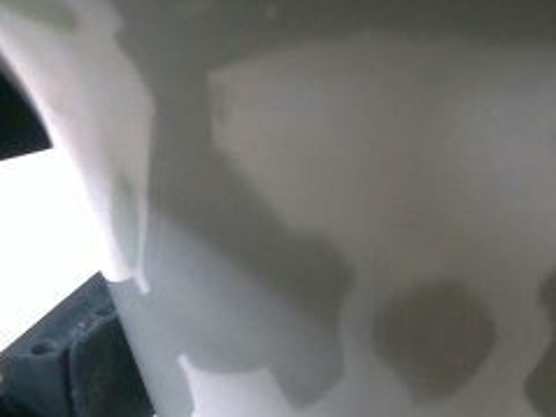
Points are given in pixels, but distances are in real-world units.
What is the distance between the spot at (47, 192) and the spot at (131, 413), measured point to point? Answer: Roughly 47.0 centimeters in a straight line.
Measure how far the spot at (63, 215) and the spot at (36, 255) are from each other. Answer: I'd say 6.1 centimeters.
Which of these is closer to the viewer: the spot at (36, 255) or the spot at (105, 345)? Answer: That's the spot at (105, 345).
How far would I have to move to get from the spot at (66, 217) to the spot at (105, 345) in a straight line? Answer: Approximately 42.5 centimeters.
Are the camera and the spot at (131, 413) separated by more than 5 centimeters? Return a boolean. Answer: true
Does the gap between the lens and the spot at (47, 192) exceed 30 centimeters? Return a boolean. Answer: true
